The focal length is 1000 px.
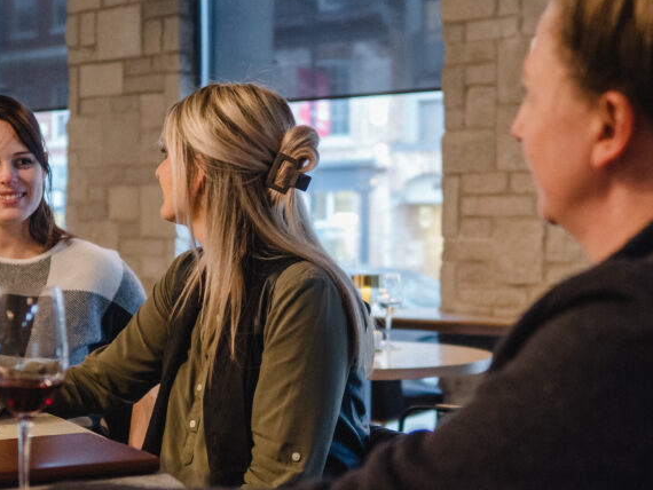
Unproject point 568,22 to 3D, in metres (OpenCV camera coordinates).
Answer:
(0.22, -0.20, 0.93)

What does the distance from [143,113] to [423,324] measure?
216 cm

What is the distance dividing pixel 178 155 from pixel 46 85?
15.6 ft

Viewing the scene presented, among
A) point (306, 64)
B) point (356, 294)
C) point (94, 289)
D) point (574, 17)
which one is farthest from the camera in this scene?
point (306, 64)

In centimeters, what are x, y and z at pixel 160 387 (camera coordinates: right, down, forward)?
(-31, 26, 183)

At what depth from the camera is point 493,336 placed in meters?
4.39

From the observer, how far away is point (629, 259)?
838mm

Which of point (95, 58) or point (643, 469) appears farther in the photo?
point (95, 58)

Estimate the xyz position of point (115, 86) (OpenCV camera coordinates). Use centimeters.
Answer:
(-120, -90, 569)

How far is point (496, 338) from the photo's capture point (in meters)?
4.36

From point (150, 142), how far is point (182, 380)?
12.5 ft

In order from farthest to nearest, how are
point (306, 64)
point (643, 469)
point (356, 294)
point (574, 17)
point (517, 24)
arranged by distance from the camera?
point (306, 64), point (517, 24), point (356, 294), point (574, 17), point (643, 469)

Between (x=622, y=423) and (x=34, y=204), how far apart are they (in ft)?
6.96

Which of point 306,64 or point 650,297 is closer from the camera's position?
point 650,297

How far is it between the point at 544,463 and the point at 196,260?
1.29 m

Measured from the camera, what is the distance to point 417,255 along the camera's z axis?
206 inches

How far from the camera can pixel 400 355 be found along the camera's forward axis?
3380 millimetres

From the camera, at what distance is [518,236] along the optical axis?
452 cm

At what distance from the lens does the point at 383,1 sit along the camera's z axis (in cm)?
512

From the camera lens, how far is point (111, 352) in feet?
6.40

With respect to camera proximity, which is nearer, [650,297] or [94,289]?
[650,297]

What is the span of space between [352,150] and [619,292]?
4.61 m

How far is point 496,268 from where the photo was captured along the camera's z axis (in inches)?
181
